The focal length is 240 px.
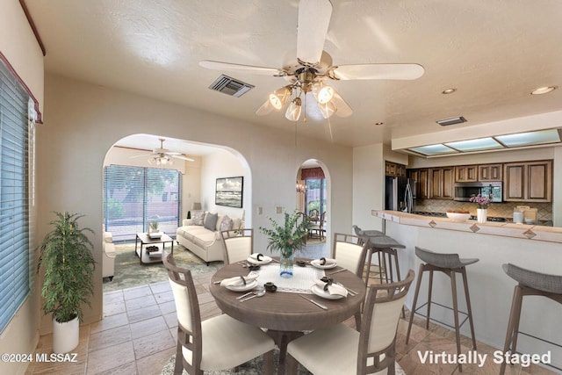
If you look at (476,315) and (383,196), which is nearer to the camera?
(476,315)

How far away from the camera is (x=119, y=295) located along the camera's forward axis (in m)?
3.22

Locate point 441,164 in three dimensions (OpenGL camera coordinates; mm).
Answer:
(3806, 542, -5641)

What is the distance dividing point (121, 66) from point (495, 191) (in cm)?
647

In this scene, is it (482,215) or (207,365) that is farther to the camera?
(482,215)

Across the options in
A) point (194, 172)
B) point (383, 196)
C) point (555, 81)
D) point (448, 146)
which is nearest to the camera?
point (555, 81)

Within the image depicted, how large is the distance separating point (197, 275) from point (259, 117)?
282 centimetres

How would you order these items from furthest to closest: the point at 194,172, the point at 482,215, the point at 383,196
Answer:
the point at 194,172 → the point at 383,196 → the point at 482,215

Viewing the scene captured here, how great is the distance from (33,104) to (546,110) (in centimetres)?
534

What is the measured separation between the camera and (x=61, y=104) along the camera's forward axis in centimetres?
241

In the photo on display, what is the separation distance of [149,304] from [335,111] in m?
3.15

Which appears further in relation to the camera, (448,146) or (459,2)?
(448,146)

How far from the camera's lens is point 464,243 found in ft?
8.33

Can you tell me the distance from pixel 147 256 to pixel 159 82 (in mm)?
3642

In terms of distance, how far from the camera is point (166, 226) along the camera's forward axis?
7.36 meters

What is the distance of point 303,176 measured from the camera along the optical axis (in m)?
8.97

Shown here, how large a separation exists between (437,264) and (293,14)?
2372mm

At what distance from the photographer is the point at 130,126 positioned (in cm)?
279

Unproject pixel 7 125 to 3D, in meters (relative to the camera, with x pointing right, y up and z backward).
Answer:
(-1.77, 0.40, -1.54)

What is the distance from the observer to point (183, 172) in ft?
24.9

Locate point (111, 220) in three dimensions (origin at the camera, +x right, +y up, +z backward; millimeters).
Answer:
(-4612, -910, -6480)

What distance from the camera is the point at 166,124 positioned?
3031 mm

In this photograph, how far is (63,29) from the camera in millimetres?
1710
